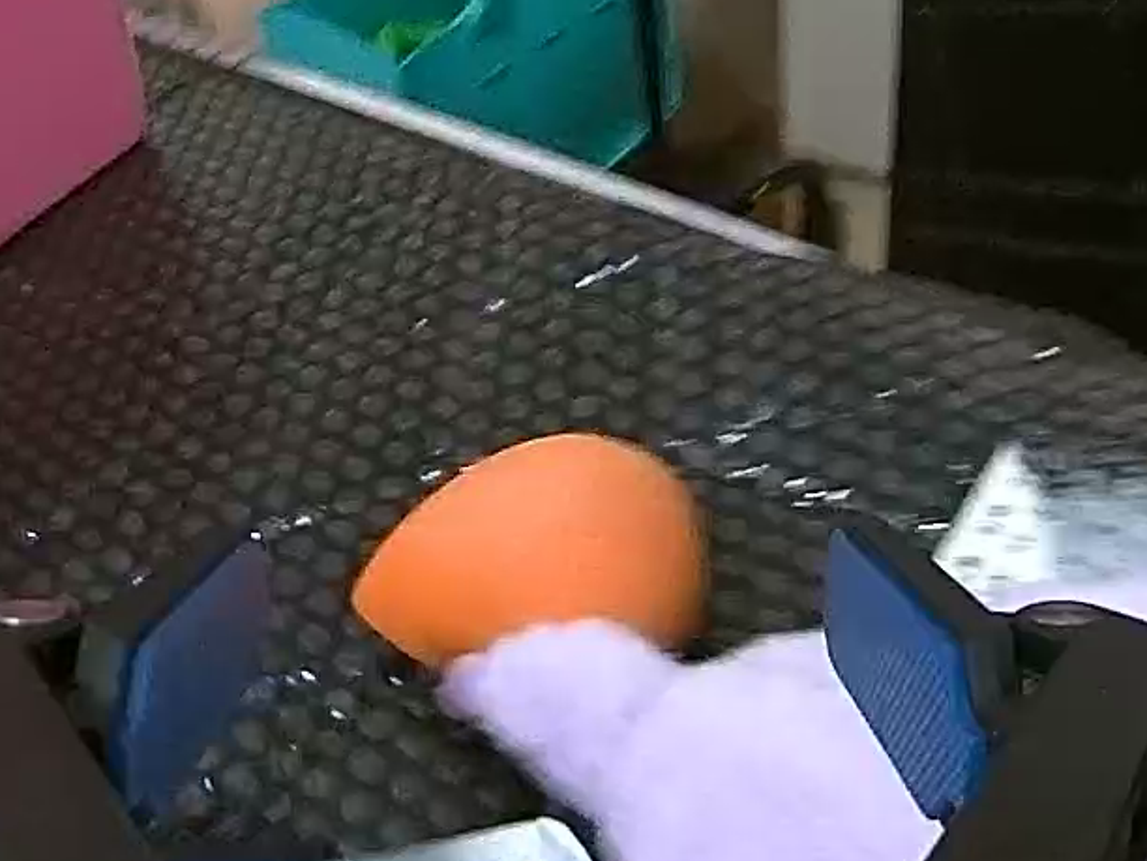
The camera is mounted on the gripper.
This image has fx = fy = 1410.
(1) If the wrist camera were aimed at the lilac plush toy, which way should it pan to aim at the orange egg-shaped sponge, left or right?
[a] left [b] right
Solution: a
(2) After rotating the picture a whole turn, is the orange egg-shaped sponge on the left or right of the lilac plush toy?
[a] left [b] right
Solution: a
